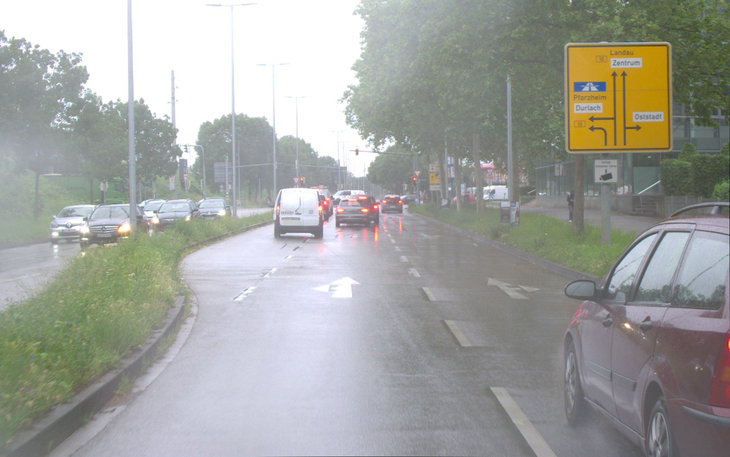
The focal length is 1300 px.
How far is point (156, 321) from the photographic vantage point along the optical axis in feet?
45.0

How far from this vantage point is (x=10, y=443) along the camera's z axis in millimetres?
7099

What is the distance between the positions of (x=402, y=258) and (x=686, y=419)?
2629 centimetres

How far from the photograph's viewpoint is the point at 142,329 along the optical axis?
11766mm

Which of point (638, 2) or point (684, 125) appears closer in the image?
point (684, 125)

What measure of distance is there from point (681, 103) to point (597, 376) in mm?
24643

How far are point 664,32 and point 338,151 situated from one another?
33.0ft

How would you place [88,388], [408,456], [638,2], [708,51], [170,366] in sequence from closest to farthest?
1. [408,456]
2. [88,388]
3. [170,366]
4. [708,51]
5. [638,2]

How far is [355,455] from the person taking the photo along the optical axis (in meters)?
7.96

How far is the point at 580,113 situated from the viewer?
3184 centimetres

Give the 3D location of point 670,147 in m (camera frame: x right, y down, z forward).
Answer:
(7.53, -1.86, 31.83)

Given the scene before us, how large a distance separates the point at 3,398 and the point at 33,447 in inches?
16.2

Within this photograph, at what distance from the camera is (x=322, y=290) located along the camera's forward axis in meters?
21.0

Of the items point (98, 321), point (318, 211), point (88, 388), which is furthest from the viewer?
point (318, 211)

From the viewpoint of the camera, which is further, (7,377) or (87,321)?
(87,321)

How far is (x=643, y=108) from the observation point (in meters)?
31.8

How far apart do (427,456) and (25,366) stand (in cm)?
258

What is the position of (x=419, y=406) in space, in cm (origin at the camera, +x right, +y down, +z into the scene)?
(43, 136, 977)

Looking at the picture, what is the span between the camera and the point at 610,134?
104 ft

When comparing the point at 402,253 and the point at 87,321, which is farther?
the point at 402,253

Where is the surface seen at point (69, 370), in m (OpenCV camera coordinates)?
(-2.21, 1.10, 9.82)

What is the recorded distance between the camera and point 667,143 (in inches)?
1252

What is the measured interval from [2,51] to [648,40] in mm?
29688
